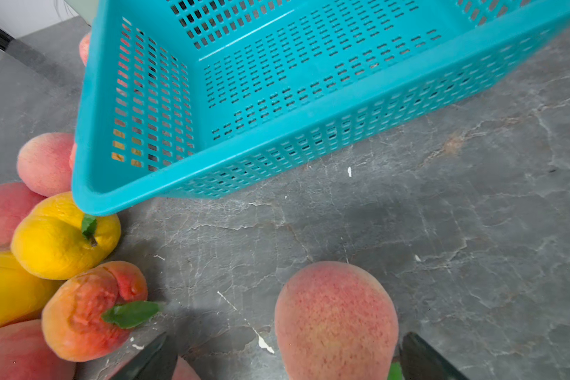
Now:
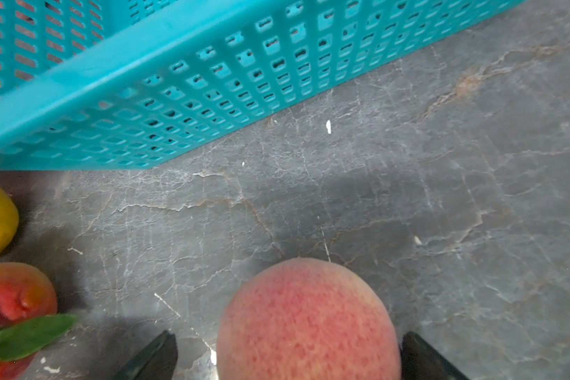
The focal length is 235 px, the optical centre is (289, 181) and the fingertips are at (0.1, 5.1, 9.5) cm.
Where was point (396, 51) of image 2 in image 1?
[398, 120]
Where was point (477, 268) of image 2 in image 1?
[463, 281]
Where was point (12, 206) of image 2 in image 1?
[119, 222]
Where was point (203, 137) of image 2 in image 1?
[259, 177]
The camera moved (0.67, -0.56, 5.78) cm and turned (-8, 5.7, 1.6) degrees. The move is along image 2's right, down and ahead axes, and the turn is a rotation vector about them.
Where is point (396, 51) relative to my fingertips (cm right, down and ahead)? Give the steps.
In image 1: (398, 120)
Lens distortion: small, but non-square pixels can throw off triangulation
Depth ~ 13.8 cm
Right of the camera ~ 6.3 cm
Down from the camera ~ -7.2 cm
Offset = (right, down, depth) - fingertips = (6.3, -7.2, 13.8) - (0.1, 5.1, 9.5) = (6.2, -12.3, 4.3) cm
Between the fingers? no
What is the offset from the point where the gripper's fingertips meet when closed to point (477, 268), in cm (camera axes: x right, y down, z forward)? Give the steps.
In image 1: (463, 281)
Lens distortion: small
Corrected for the turn = (463, 281) rotated by (8, -5.7, -1.6) degrees = (425, 235)
Disparity in x = 425 - 477 = -52 px
Pixels from centre = 425 - 289 = 136 px
Depth = (focal length * move right - pixels from centre * move ahead) / disparity = (235 * 0.67 - 136 * 5.78) / (-52) = (157.45 - 786.08) / (-52) = -628.63 / (-52) = 12.1 cm
Right of the camera ~ 9.7 cm
Down from the camera ~ 4.2 cm
Offset = (right, down, depth) - fingertips = (9.7, 4.2, 12.1) - (0.1, 5.1, 9.5) = (9.6, -0.9, 2.6) cm
Between the fingers? no
